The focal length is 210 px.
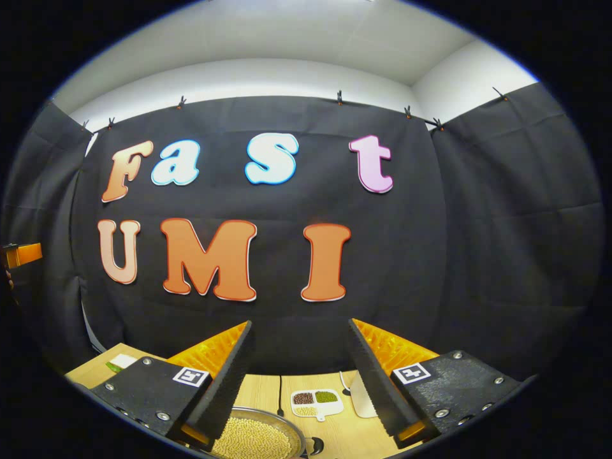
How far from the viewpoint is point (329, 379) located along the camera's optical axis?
1.775 feet

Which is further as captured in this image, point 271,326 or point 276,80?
point 276,80

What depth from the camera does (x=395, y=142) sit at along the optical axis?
2.563 ft

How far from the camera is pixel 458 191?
2.334 ft

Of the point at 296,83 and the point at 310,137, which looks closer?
the point at 310,137

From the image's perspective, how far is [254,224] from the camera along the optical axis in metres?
0.650

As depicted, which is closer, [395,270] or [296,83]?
[395,270]

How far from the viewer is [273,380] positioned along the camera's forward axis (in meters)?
0.537

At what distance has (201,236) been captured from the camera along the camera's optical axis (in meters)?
0.617

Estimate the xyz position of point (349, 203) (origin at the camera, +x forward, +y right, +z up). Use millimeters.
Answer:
(712, 156, 105)

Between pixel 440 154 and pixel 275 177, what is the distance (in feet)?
2.729

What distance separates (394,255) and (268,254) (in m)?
0.460

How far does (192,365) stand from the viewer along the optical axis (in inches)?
2.78

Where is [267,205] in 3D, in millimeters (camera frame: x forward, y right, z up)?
(662, -127, 90)

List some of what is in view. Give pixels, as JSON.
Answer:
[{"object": "pot", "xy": [259, 437]}, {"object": "divided white dish", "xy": [316, 401]}]

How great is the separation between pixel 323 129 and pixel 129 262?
97.6cm

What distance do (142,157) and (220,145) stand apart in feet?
1.237

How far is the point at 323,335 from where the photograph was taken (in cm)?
64.9
